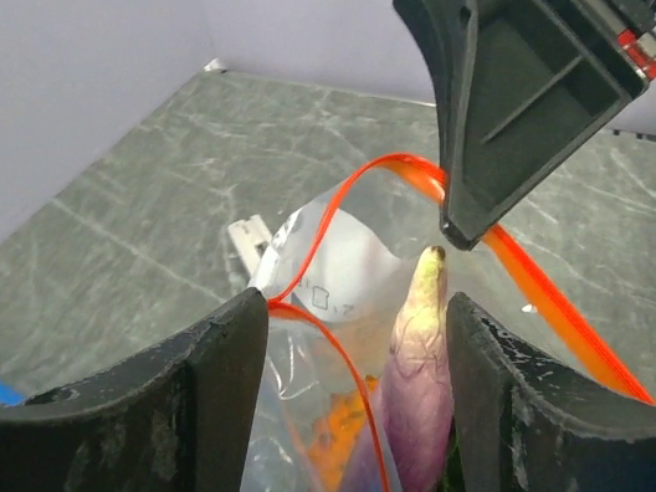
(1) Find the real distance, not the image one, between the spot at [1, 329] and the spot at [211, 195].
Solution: approx 24.5 centimeters
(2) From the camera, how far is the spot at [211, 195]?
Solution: Its depth is about 64.1 centimeters.
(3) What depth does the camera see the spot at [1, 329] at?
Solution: The camera is 52.8 centimeters from the spot at [1, 329].
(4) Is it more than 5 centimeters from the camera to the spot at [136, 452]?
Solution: yes
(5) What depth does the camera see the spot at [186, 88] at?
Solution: Close to 82.2 centimeters.
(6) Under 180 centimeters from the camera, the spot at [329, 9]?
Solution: yes
